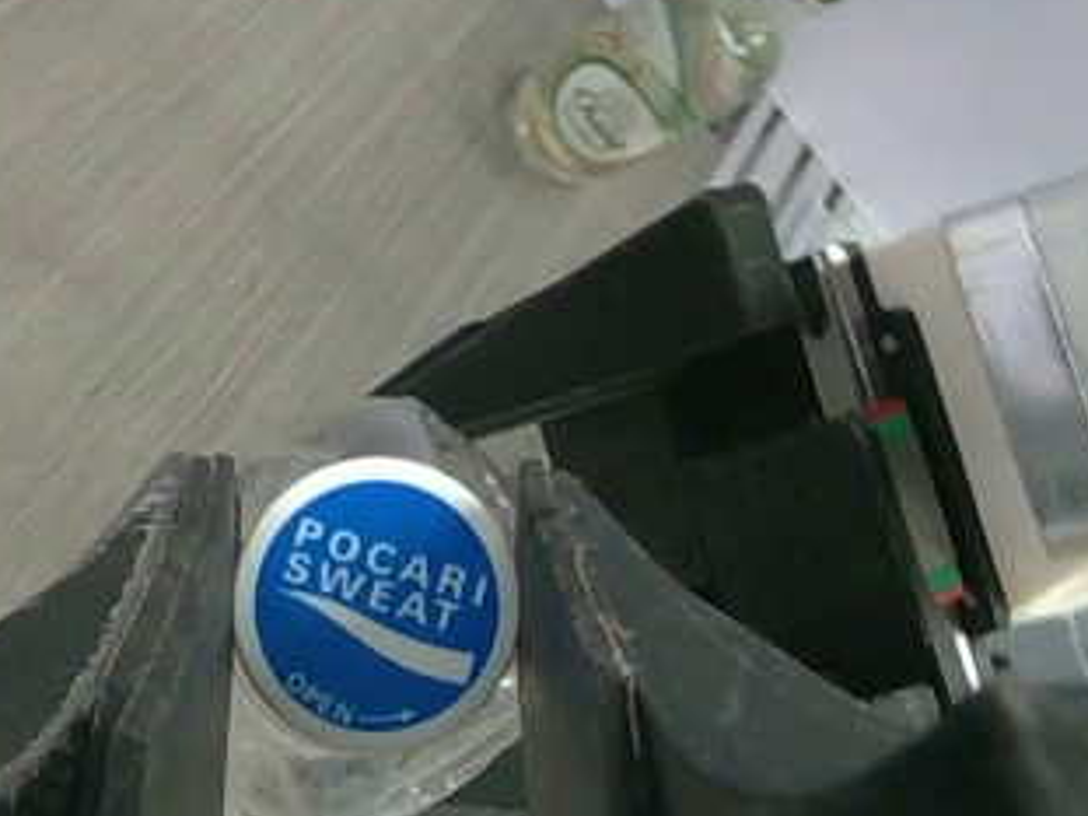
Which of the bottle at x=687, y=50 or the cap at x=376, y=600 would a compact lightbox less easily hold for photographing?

The bottle

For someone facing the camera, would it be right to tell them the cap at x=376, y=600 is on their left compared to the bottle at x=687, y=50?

No

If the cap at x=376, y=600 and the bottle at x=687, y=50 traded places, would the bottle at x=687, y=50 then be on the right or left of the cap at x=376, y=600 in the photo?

Left

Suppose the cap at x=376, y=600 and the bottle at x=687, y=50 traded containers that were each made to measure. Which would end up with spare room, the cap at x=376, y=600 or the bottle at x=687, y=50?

The cap

